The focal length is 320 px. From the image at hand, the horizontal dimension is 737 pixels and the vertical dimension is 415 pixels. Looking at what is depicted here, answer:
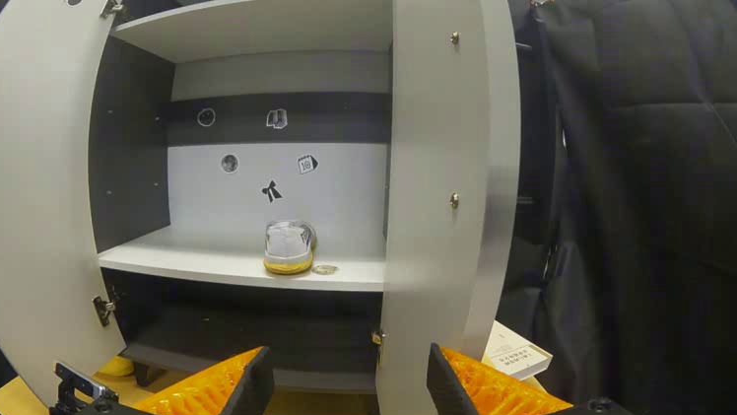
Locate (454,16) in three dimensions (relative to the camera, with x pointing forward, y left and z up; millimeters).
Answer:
(136, -48, 117)

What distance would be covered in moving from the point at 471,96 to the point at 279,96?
572mm

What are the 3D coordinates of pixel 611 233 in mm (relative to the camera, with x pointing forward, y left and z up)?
(667, -662, -70)

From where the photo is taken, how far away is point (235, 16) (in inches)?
15.29

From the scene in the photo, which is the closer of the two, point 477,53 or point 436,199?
point 477,53

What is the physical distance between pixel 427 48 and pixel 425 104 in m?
0.048

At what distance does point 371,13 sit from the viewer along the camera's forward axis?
1.342ft

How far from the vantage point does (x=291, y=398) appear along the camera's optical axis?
47.5cm

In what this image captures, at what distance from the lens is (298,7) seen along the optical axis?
383 mm

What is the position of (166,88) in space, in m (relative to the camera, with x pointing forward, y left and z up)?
(0.552, 0.447, 0.310)

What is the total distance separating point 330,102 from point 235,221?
1.158ft

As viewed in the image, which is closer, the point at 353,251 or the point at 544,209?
the point at 353,251

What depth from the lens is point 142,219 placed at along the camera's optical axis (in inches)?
20.65

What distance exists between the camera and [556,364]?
775 mm

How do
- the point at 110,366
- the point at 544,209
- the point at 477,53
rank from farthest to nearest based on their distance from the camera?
1. the point at 544,209
2. the point at 110,366
3. the point at 477,53

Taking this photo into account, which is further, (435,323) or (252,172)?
(252,172)

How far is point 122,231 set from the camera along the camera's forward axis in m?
0.457

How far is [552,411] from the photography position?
7.0 centimetres

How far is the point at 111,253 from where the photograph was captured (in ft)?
1.294

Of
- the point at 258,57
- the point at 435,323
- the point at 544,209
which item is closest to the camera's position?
the point at 435,323

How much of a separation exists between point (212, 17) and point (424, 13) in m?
0.389

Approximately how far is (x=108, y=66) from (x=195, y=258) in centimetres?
42.2

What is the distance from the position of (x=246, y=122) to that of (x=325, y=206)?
0.266 metres
